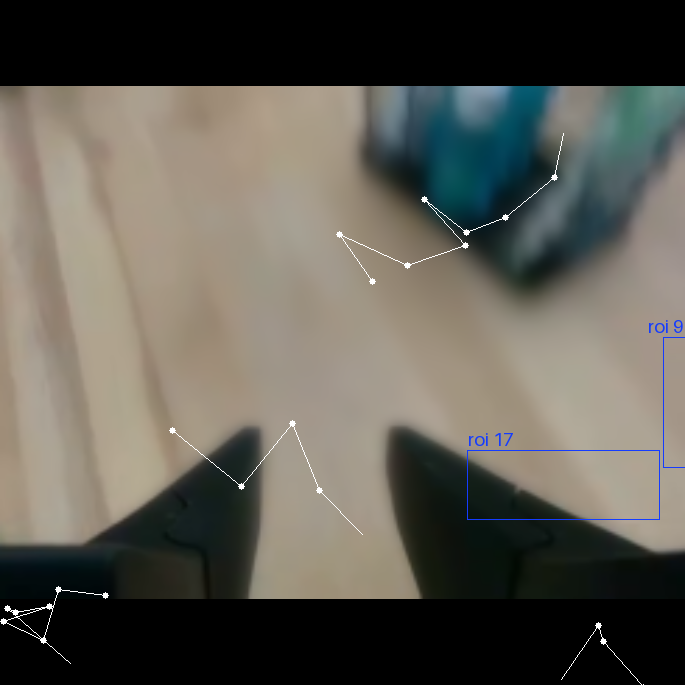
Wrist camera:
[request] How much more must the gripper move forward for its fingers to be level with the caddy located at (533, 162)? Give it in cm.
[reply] 21.8
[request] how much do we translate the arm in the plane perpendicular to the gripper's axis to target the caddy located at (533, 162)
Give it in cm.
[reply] right: 14.3, up: 6.5
